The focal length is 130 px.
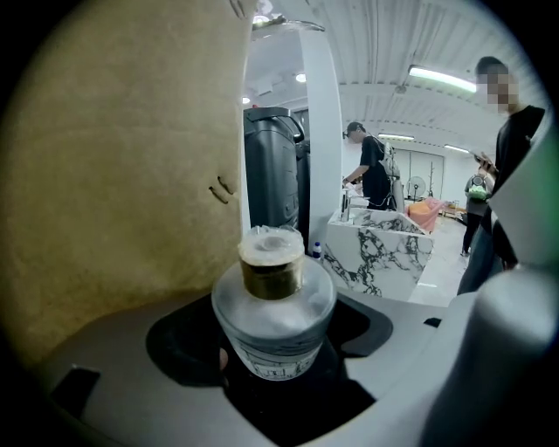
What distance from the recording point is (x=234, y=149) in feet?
0.232

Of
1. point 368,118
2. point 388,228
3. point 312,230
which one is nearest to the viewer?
point 388,228

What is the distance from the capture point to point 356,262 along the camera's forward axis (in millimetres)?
514

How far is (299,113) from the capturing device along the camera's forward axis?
15.046ft

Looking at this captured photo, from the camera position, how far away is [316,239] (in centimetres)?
114.3

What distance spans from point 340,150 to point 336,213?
0.532 metres

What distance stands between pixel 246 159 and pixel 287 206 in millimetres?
322

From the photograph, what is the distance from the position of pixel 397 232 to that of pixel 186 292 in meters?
0.614

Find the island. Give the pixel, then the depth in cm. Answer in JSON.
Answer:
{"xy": [384, 249], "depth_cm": 43.7}

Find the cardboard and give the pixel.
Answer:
(113, 175)

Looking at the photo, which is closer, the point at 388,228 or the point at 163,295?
the point at 163,295

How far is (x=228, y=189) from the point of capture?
0.077m

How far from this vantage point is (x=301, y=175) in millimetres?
1187

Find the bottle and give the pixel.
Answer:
(273, 319)

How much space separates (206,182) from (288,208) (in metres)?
0.677

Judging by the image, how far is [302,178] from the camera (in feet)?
3.910

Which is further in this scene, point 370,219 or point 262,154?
point 370,219

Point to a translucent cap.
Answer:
(270, 245)

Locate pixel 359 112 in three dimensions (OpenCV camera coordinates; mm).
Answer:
(2198, -3038, 2605)

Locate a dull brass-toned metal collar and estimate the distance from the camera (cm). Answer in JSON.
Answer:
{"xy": [272, 278], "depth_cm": 5.5}

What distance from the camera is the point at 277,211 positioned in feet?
2.163

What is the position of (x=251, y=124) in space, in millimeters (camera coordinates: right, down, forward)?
(-118, -429, 484)
